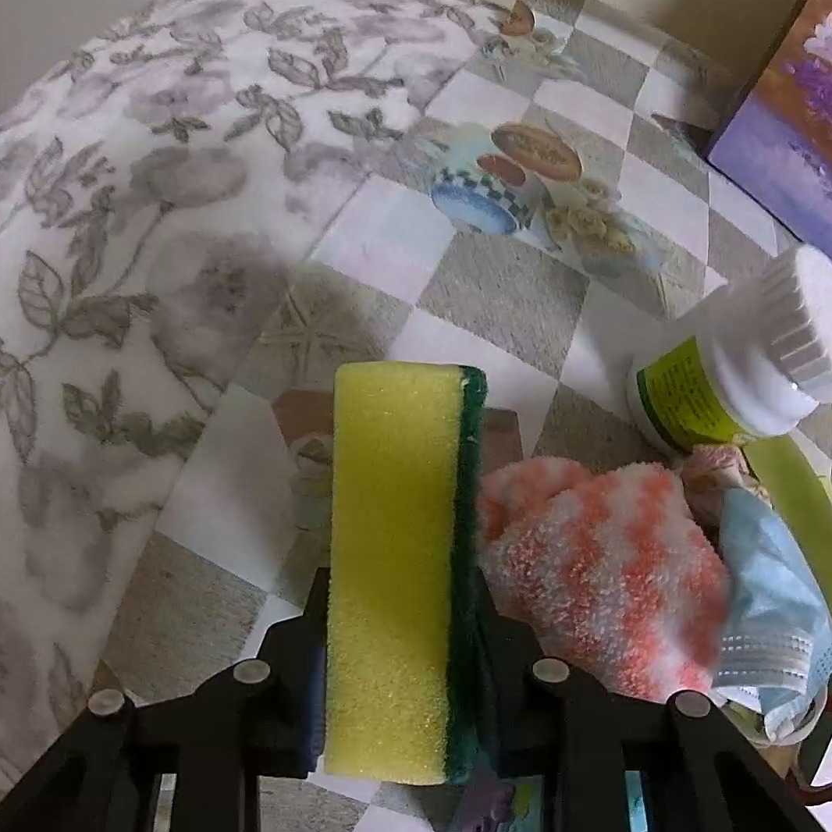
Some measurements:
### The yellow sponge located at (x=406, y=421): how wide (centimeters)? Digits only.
2.7

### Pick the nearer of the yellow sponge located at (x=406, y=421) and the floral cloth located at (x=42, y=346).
yellow sponge

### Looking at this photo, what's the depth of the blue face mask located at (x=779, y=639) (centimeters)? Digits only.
8.4

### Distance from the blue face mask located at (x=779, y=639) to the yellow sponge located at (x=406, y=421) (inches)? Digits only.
4.2

